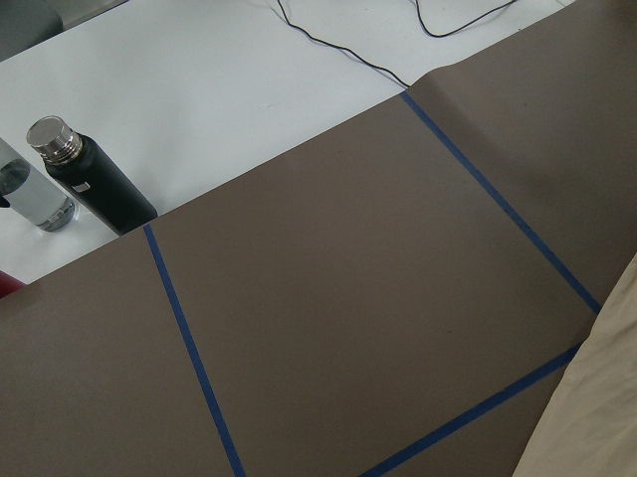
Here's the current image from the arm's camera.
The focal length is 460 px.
Prompt: Would you say pixel (75, 388) or pixel (123, 191) is farther from the camera?
A. pixel (75, 388)
B. pixel (123, 191)
Response: B

